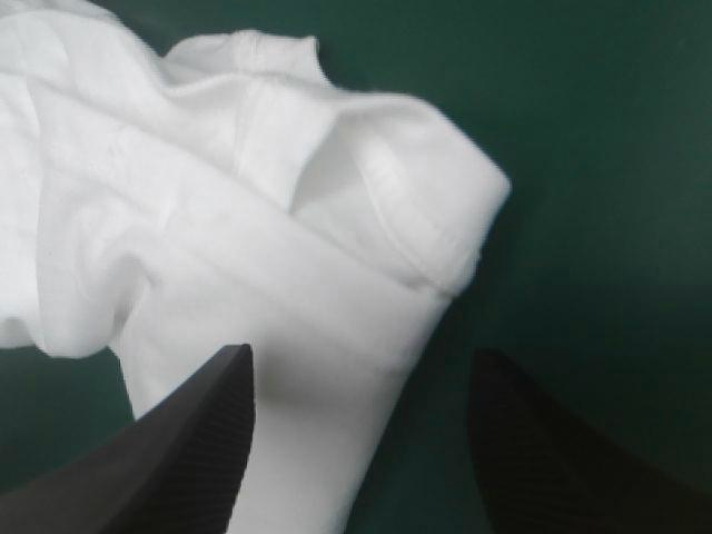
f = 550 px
| the point at column 556, row 485 camera distance | 7.5cm. |
| the point at column 408, row 238 camera distance | 13.3cm. |
| the point at column 543, row 436 camera range | 8.3cm. |
| distance from camera to the point at column 490, row 475 | 10.6cm. |
| point-to-point distance the point at column 622, row 513–the point at column 490, row 475 | 4.5cm. |
| nearer of the point at column 622, row 513 and the point at column 350, row 481 | The point at column 622, row 513. |
| the point at column 392, row 55 depth value | 13.9cm. |
